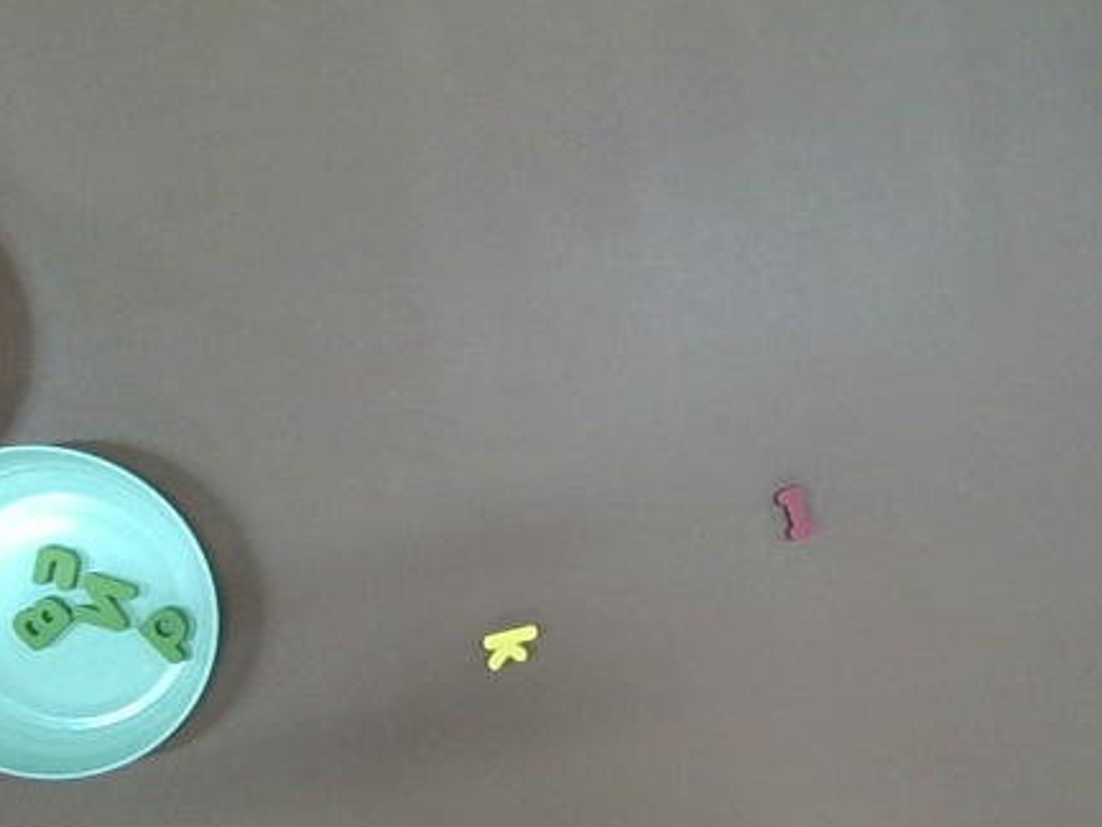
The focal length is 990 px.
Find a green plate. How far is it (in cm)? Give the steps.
Pixel: (39, 583)
Edges: (43, 447), (43, 777)
Size in pixels = 777 − 447 = 330 px
Physical size ≈ 19.8 cm
Distance from the camera = focal length × physical size / size in pixels = 990 × 19.8 / 330 = 59.4 cm
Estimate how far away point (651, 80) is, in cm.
57.9
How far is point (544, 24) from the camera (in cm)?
57.1
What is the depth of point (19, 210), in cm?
56.6
